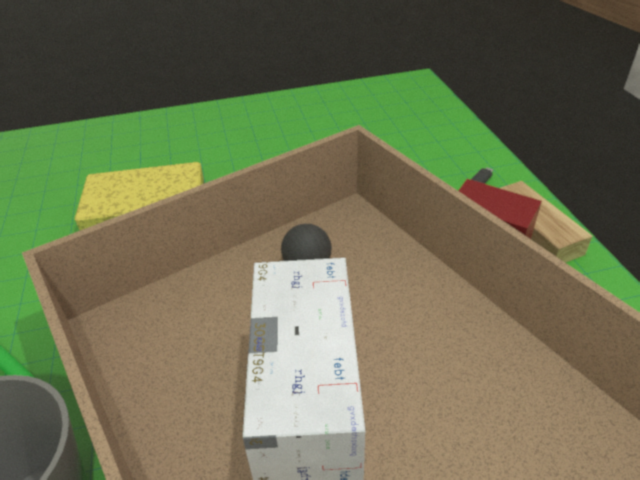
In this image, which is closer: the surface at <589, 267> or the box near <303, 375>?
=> The box near <303, 375>.
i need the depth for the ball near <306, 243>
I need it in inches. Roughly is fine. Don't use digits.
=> Seventeen inches.
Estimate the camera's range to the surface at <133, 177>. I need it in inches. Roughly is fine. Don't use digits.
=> Twenty-one inches.
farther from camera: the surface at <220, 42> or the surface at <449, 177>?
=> The surface at <220, 42>.
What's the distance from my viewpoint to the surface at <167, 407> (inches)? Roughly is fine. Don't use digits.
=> Fifteen inches.
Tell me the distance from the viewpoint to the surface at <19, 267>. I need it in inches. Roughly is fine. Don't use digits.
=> Nineteen inches.
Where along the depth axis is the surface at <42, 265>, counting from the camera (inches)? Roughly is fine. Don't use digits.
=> Sixteen inches.
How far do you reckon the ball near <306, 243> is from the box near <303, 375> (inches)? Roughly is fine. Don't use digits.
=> Six inches.
